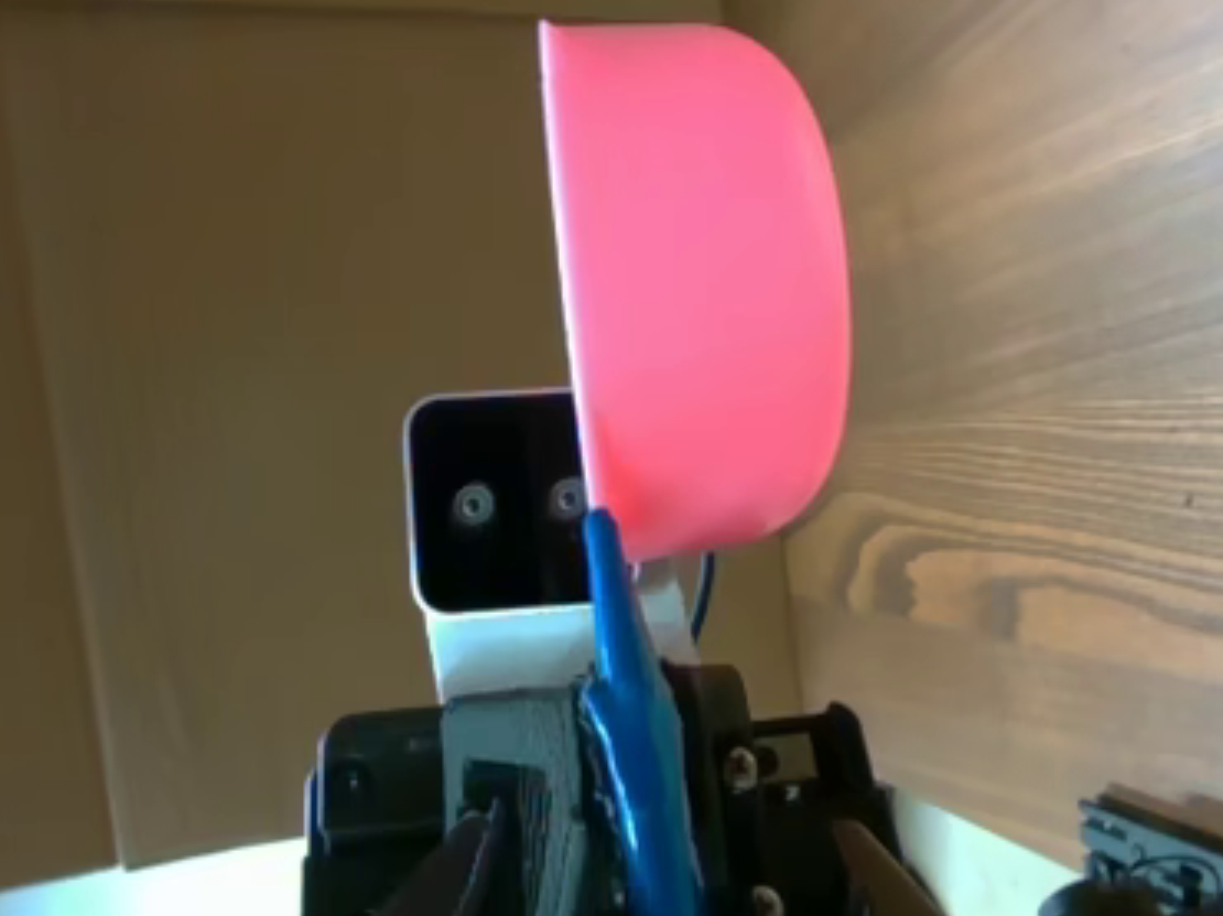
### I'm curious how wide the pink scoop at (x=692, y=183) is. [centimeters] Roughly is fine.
roughly 3 centimeters

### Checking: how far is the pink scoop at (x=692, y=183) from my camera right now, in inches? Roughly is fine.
roughly 5 inches

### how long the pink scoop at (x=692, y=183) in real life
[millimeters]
roughly 69 millimeters

